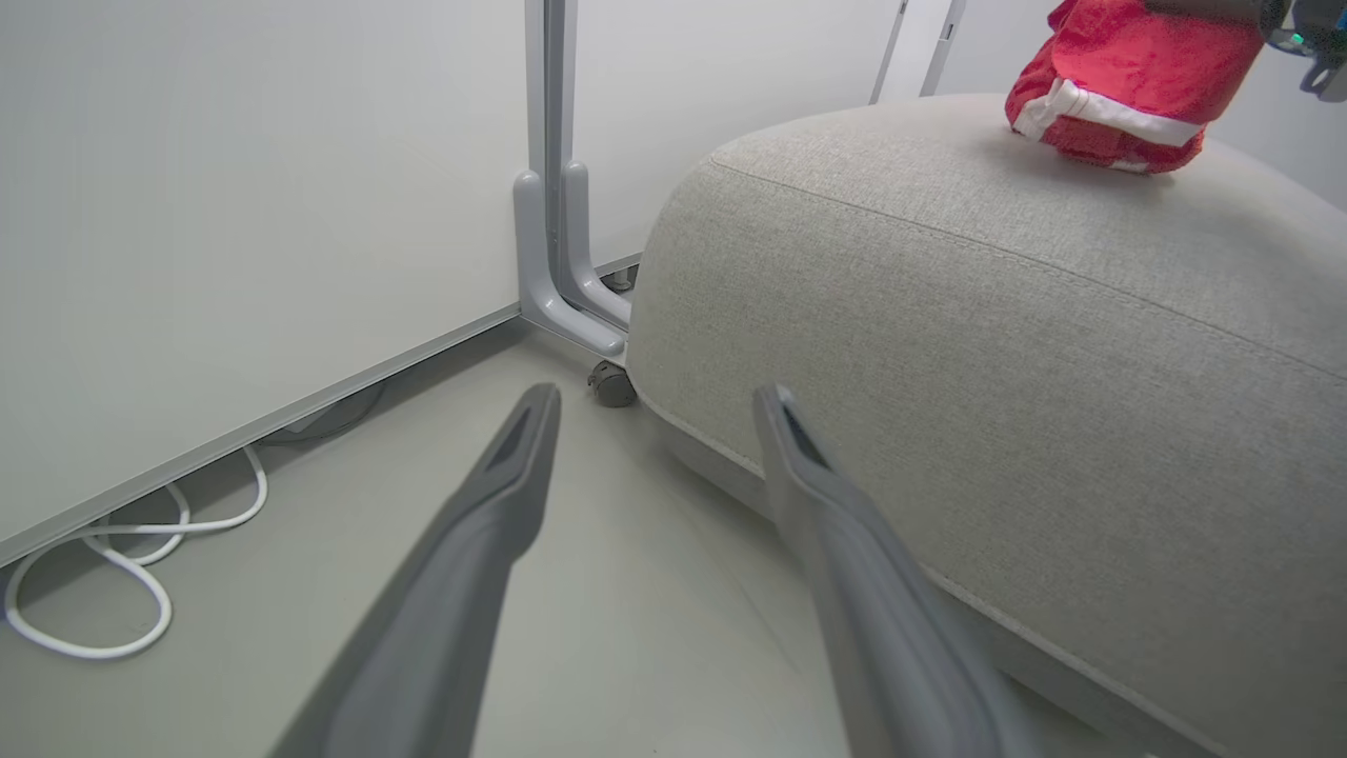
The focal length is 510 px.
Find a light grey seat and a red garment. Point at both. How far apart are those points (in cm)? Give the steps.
Light grey seat: at (1045, 324), depth ~ 26.4 cm
Red garment: at (1133, 75), depth ~ 29.0 cm
Difference in the image plane ~ 17.1 cm
Depth difference = 29.0 - 26.4 = 2.6 cm
Total distance = sqrt(difference in the image plane**2 + depth difference**2) = sqrt(17.1**2 + 2.6**2) = 17.3 cm
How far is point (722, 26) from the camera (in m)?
0.737
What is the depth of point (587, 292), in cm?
71.0
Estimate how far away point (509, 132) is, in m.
0.542
